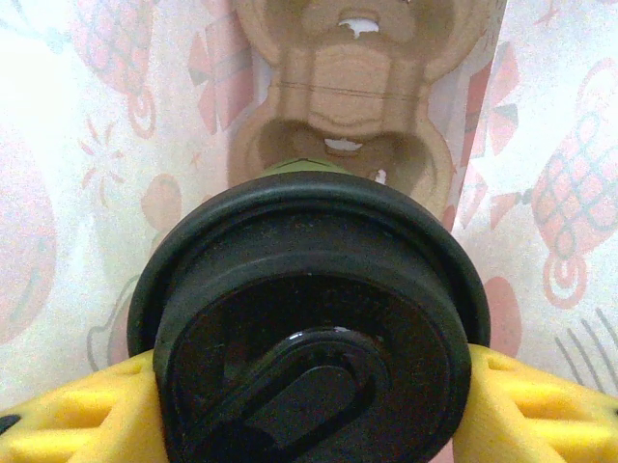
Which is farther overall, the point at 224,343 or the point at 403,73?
the point at 403,73

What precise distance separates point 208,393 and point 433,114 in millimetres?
188

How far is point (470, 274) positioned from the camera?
0.291ft

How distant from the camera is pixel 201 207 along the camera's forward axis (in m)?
0.083

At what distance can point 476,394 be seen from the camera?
3.14 inches

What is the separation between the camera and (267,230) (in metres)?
0.078

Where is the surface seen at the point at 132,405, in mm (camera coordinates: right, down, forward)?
(-33, 32, 70)

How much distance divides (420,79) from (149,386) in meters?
0.161

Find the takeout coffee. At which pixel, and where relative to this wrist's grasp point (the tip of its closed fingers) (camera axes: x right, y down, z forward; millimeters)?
[309,318], offset (-2, -18, -19)

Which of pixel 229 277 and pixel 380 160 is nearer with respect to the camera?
pixel 229 277

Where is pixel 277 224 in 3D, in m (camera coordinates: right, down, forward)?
(-0.007, -0.001, 0.079)

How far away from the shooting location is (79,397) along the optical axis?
72 millimetres

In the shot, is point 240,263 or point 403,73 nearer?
point 240,263

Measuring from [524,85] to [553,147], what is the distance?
0.096ft

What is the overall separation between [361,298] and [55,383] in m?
0.089

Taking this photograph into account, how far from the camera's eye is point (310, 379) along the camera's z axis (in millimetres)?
77

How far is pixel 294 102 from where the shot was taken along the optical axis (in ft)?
0.603

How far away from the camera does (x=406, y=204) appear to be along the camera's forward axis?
0.083 metres
